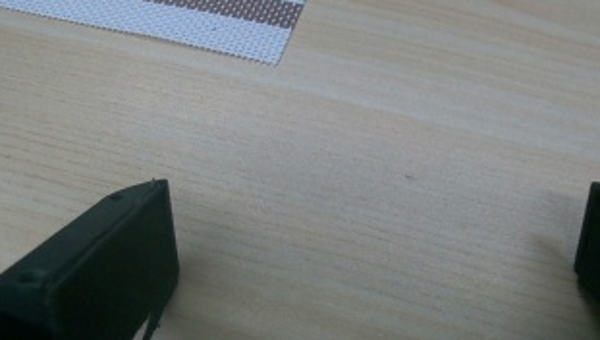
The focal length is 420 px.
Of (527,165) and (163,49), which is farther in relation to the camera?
(163,49)

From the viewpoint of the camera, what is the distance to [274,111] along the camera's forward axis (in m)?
0.117

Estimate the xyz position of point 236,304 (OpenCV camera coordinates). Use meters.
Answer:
(-0.014, 0.030, 0.095)

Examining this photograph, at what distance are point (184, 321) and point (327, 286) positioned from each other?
3.2 cm

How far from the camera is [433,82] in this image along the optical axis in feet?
0.387

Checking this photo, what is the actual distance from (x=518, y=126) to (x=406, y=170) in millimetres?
34

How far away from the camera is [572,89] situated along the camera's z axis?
113 mm

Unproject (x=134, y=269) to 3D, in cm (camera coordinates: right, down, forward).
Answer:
(-2.7, 1.6, 7.2)

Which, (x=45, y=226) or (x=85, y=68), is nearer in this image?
(x=45, y=226)

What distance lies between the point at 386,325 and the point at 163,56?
0.098m

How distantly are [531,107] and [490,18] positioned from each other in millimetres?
35

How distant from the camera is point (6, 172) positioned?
0.115 metres

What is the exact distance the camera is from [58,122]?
0.397ft

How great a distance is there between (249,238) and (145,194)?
0.032m

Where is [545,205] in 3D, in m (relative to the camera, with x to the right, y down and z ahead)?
(0.061, 0.009, 0.098)

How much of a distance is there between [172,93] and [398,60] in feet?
0.217

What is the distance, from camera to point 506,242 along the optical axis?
9.5 cm

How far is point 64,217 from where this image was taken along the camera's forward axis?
0.108 meters

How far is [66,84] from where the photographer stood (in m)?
0.127

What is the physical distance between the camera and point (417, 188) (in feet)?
0.339
